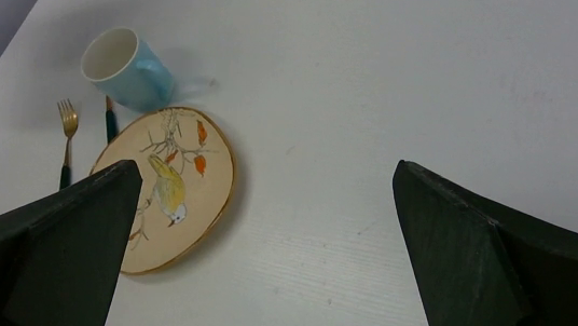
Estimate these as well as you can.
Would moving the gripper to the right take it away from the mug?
yes

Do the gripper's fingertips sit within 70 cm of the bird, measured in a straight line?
yes

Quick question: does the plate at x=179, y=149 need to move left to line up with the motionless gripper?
no

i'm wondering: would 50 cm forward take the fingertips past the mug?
yes

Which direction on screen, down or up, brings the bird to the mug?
up

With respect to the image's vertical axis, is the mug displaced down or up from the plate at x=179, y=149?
up

